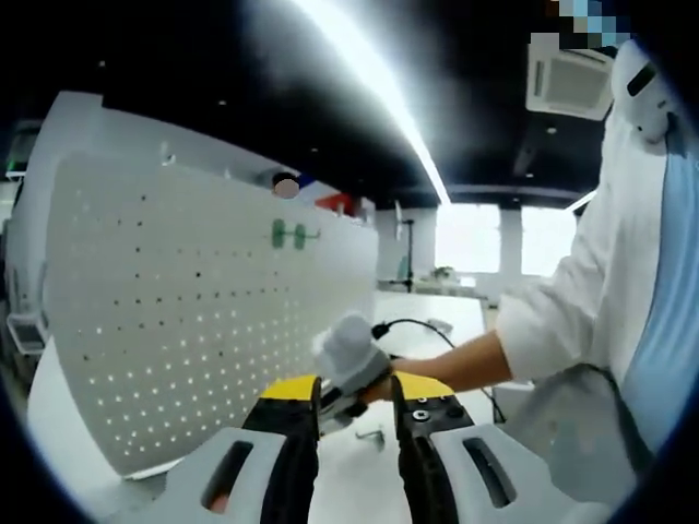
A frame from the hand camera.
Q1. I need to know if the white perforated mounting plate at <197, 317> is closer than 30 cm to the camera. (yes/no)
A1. yes

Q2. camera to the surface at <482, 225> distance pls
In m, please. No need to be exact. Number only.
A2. 4.63

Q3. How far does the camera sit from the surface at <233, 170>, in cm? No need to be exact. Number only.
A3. 264

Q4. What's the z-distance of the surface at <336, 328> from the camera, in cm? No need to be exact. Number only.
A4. 22

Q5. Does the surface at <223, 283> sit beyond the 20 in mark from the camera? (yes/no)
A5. no

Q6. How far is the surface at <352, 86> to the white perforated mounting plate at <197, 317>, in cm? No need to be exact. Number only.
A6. 263

